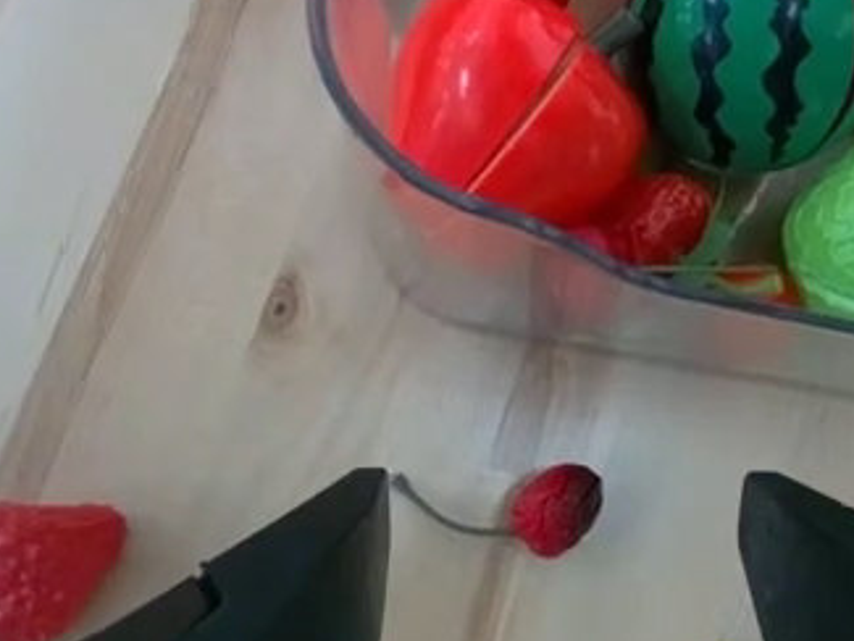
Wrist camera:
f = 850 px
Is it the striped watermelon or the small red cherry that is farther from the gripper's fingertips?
The striped watermelon.
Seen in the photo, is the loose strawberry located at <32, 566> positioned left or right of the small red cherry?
Left.
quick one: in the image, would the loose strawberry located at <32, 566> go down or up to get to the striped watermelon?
Up.
